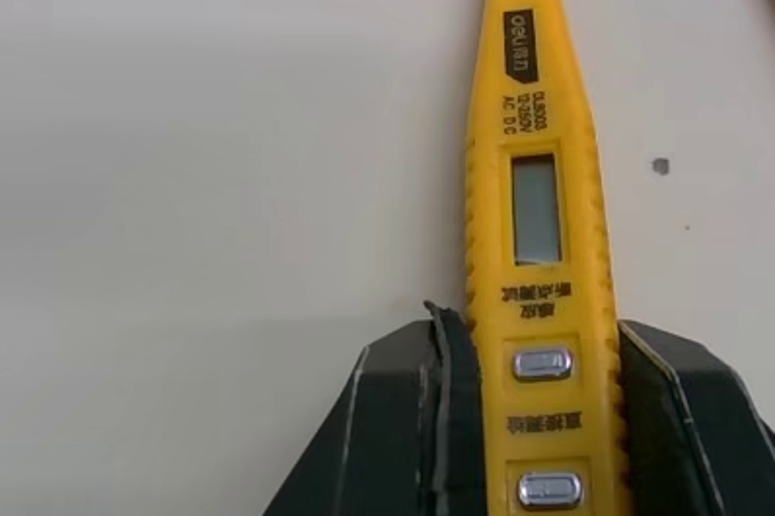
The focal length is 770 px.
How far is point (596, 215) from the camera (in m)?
0.10
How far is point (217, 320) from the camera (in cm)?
10.8
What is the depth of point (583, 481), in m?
0.08
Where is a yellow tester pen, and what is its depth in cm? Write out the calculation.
Pixel: (538, 246)
Endpoints: (465, 236), (605, 223)
Span in pixels = √((605 − 465)² + (236 − 223)²) = 141 px
Physical span ≈ 1.9 cm
Distance from the camera = focal length × physical span / span in pixels = 770 × 1.9 / 141 = 10.4 cm
